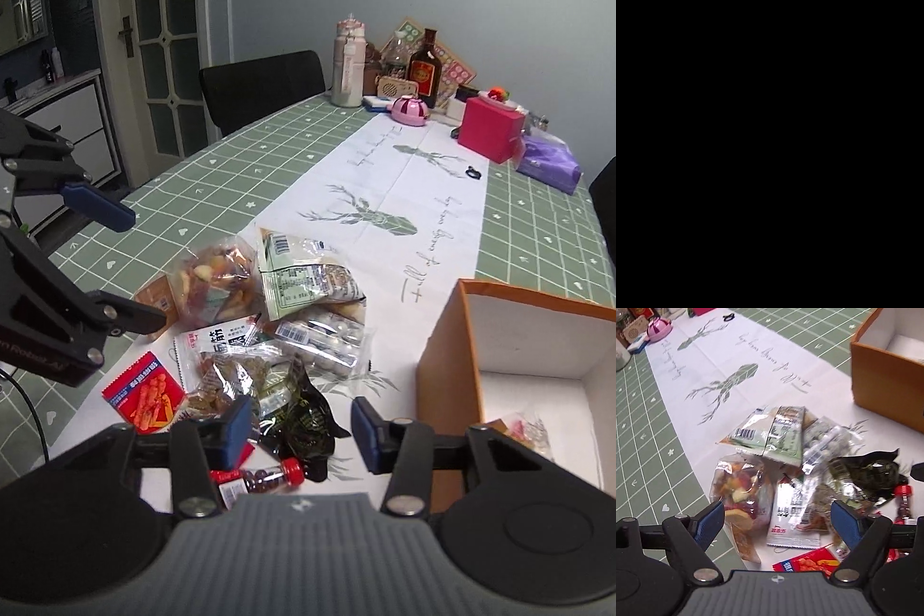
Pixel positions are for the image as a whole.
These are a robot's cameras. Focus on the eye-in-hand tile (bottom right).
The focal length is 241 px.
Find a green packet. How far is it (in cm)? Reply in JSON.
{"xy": [773, 432], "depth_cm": 29.3}
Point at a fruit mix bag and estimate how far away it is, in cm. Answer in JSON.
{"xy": [741, 490], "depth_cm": 26.1}
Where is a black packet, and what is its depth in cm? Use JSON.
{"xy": [869, 470], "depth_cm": 26.3}
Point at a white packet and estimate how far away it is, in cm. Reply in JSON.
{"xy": [789, 516], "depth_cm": 28.6}
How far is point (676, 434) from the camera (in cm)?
42.7
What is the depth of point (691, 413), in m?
0.443
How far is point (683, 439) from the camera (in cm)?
41.4
